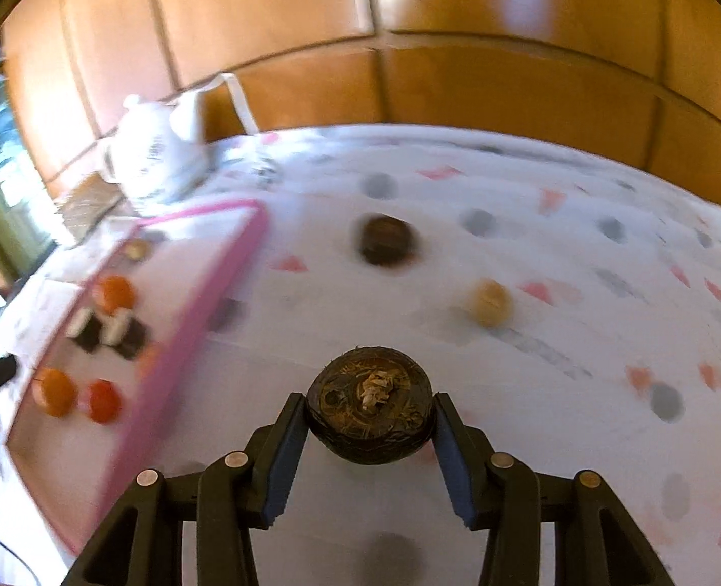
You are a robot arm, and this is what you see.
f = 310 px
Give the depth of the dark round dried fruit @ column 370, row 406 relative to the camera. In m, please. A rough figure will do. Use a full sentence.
From the lens, the dark round dried fruit @ column 370, row 406 is about 0.09 metres away.
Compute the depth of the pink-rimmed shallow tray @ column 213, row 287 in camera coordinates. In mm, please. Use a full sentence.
The depth of the pink-rimmed shallow tray @ column 213, row 287 is 196 millimetres.
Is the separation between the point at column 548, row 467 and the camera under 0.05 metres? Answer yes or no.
no
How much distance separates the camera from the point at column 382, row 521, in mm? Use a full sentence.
In camera coordinates, the point at column 382, row 521 has a depth of 107 millimetres.
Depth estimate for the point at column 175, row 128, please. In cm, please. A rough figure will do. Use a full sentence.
The distance from the camera to the point at column 175, row 128 is 34 centimetres.
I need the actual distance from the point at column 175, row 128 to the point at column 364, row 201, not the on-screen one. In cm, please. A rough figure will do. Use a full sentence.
The real-world distance between the point at column 175, row 128 and the point at column 364, row 201 is approximately 32 centimetres.
